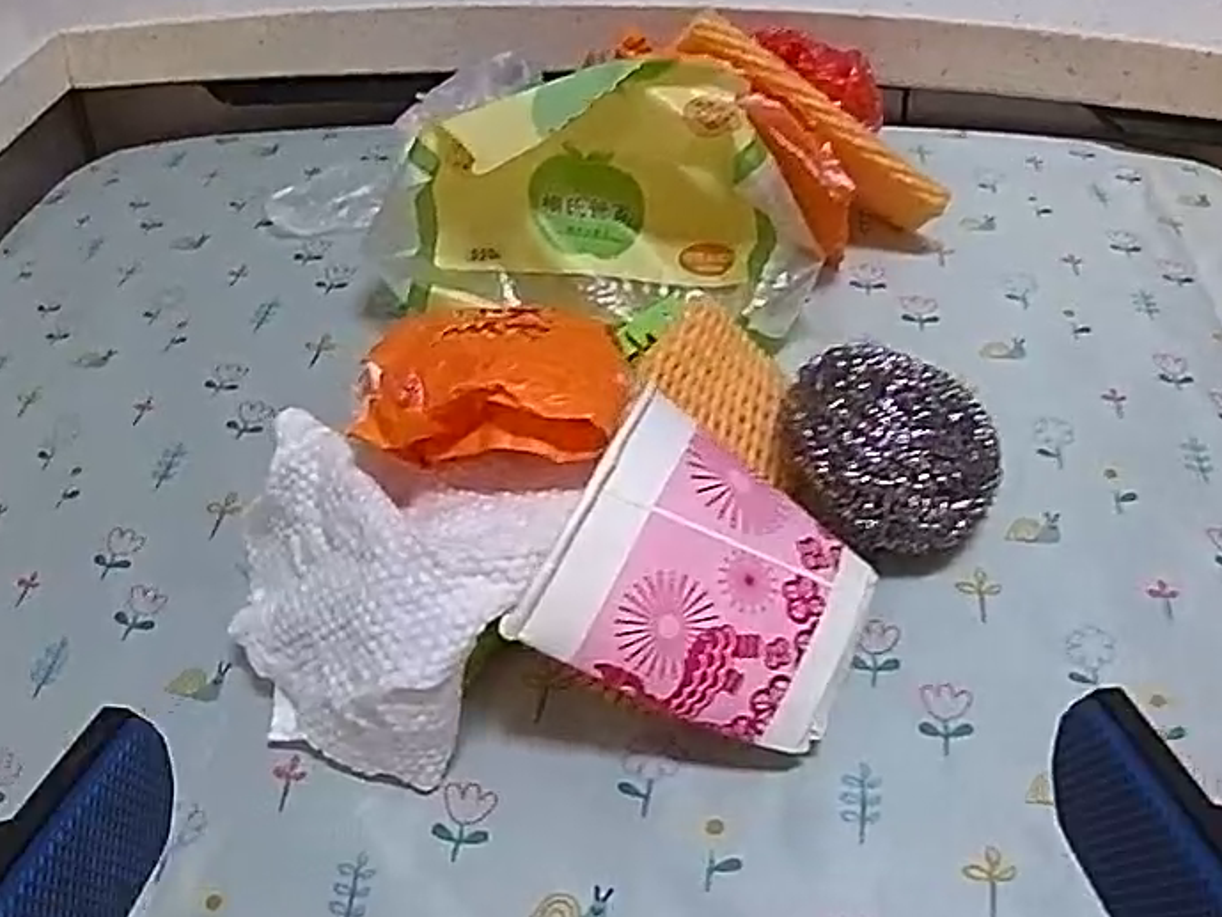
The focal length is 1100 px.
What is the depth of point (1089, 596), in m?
0.32
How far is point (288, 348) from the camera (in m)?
0.44
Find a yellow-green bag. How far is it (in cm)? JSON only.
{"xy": [589, 203], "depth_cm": 41.7}
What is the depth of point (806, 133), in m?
0.40
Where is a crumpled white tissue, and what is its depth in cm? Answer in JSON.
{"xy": [378, 593], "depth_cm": 26.9}
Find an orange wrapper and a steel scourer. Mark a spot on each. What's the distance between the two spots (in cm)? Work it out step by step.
Orange wrapper: at (488, 391), depth ≈ 27.9 cm
Steel scourer: at (893, 447), depth ≈ 31.2 cm
Offset across the image ≈ 11.5 cm
Depth offset = 31.2 - 27.9 = 3.3 cm
Straight-line distance = √(offset across the image² + depth offset²) = √(11.5² + 3.3²) = 12.0 cm
